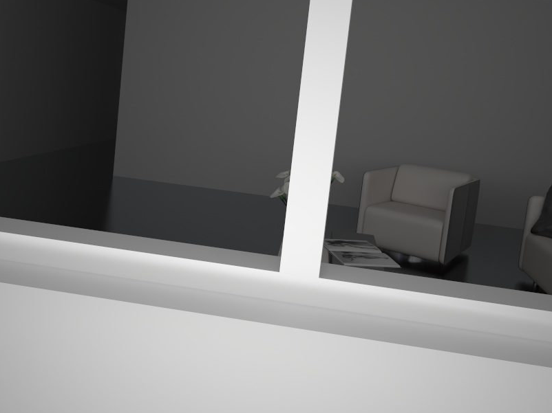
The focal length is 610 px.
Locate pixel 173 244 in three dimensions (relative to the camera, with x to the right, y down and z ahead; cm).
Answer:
(-23, 8, 136)

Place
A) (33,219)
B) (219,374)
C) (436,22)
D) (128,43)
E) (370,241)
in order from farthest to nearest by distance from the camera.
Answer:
1. (128,43)
2. (436,22)
3. (33,219)
4. (370,241)
5. (219,374)

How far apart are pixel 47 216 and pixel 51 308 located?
3655 mm

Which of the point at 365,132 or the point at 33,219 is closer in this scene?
the point at 33,219

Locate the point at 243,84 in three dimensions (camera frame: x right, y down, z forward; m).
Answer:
(-0.37, -1.39, 6.83)

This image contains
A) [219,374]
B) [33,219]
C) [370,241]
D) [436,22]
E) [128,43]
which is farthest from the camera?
[128,43]

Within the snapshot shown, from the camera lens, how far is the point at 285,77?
6.76 m

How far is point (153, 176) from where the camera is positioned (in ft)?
23.5

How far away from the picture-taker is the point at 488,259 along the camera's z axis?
209 inches

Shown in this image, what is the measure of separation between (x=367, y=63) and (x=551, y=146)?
7.18 feet

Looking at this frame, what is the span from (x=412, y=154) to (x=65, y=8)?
5.19 m

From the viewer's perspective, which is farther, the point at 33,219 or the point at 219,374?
the point at 33,219

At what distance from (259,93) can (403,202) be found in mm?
2287

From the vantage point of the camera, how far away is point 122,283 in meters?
1.26

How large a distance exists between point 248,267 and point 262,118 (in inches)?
226

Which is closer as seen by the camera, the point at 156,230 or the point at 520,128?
the point at 156,230

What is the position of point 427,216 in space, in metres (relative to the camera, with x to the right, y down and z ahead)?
(1.21, 0.07, 4.88)

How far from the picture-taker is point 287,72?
22.1 ft

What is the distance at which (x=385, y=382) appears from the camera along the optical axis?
160 cm

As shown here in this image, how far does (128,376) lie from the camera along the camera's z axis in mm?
1682

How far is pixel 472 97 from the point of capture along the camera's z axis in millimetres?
6557

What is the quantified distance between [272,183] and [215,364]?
5.41 meters

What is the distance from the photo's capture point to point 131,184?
22.3 feet
